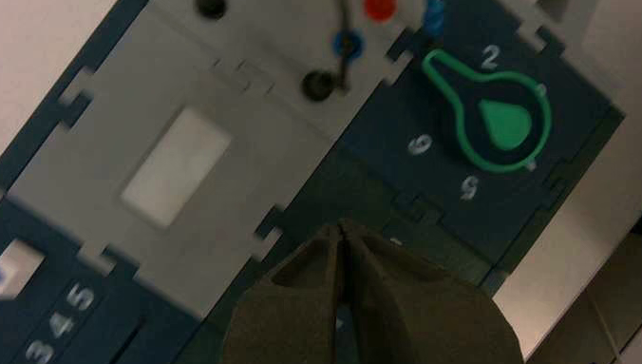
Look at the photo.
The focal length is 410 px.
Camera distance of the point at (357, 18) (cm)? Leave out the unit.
18
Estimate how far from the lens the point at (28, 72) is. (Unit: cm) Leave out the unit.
24
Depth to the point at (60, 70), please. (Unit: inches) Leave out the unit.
9
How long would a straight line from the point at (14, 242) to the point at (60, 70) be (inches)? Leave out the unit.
5
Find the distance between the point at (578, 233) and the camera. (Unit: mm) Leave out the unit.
305
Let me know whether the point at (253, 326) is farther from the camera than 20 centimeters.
No
